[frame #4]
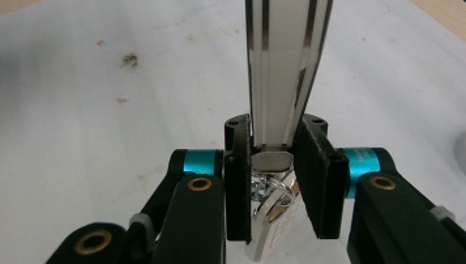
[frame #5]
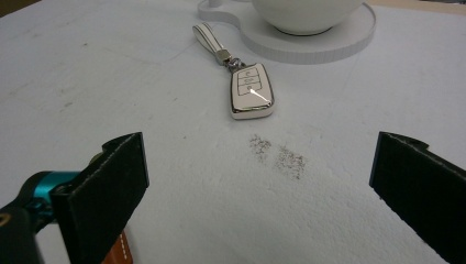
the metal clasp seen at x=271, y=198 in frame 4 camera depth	0.133 m.
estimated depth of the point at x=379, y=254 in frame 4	0.062 m.
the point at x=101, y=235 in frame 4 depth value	0.059 m.
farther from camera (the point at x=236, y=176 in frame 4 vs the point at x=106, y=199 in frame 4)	The point at x=106, y=199 in frame 4.
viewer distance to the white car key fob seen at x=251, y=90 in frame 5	0.220 m.
